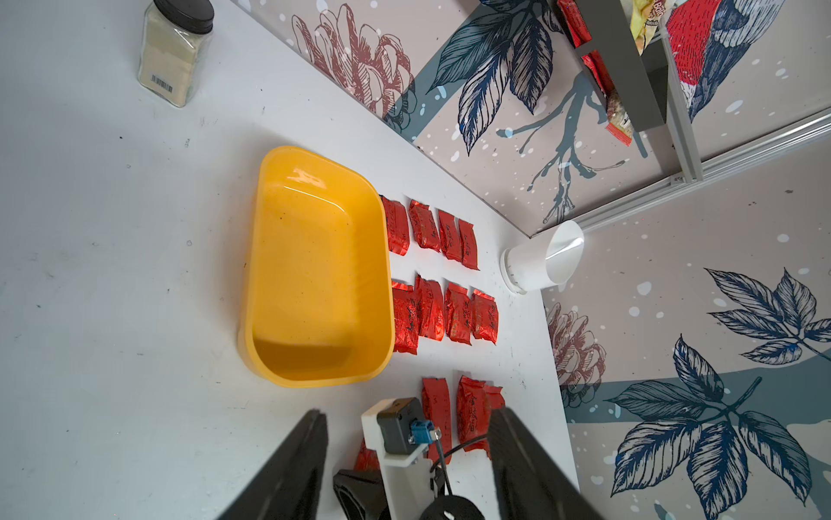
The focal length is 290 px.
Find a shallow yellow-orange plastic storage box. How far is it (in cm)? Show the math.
Position in the image: (316, 327)
Endpoints: (246, 262), (390, 276)
Size in the image = sqrt((390 - 246)**2 + (276 - 262)**2) = 145 px
Actual size ~ 16.3 cm
Distance from the camera = focal length * actual size / size in the image = 290 * 16.3 / 145 = 32.6 cm
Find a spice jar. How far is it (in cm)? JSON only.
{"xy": [177, 20], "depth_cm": 25.2}
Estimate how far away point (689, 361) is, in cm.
64.8
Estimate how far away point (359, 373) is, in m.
0.308
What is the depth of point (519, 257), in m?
0.704
